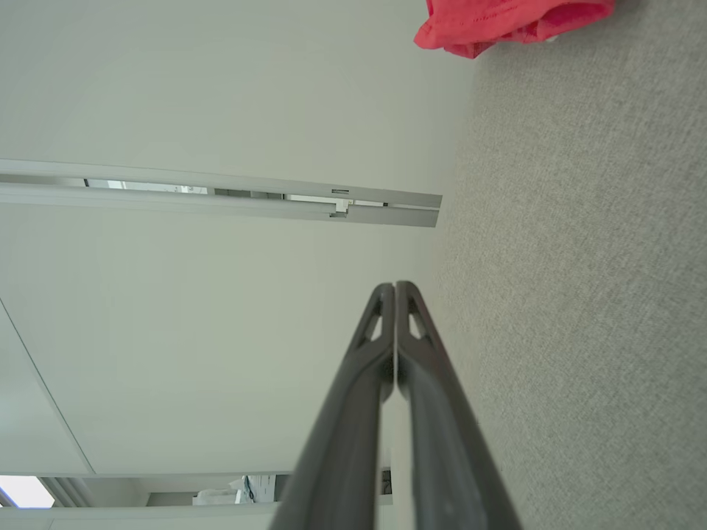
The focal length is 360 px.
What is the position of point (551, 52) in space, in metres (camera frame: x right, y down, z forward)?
(0.124, -0.133, 0.214)

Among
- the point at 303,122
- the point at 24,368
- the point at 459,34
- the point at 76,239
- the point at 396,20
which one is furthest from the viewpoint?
the point at 24,368

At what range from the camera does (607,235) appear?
16.3 cm

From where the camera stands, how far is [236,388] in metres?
1.05

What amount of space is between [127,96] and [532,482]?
0.80m

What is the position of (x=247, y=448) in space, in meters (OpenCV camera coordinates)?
(-0.344, 0.595, 1.196)

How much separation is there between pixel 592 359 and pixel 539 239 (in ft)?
0.26

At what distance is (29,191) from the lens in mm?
738

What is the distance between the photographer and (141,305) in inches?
35.20

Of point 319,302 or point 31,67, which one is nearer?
point 31,67

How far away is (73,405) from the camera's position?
106.3 cm

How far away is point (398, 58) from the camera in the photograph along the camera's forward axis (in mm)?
633

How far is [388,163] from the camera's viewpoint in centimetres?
73.1

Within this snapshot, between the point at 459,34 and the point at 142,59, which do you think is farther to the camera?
the point at 142,59

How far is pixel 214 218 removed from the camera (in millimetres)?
783

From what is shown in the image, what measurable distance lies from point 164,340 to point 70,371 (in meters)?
0.29

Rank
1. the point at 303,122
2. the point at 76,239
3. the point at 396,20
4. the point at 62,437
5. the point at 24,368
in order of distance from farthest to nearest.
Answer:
the point at 62,437
the point at 24,368
the point at 76,239
the point at 303,122
the point at 396,20

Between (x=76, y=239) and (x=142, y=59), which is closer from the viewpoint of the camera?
(x=142, y=59)

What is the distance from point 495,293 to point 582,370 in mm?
97

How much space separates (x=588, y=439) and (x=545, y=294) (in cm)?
7.9

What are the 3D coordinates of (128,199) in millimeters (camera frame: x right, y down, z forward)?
(-449, -131, 751)

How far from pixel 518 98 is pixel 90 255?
0.90 meters

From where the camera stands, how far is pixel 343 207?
0.78 m
